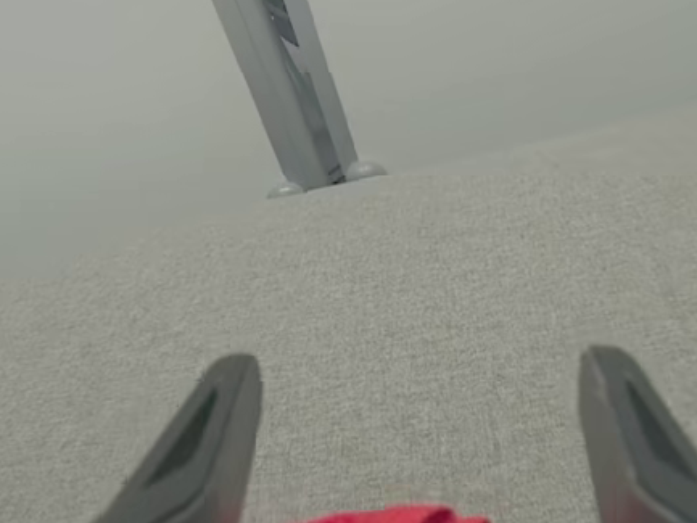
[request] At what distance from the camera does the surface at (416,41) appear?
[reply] 659mm.
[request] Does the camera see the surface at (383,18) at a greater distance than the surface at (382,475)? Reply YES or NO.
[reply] YES.
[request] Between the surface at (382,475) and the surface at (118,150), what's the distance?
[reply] 570mm.
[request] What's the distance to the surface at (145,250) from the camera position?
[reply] 419mm.
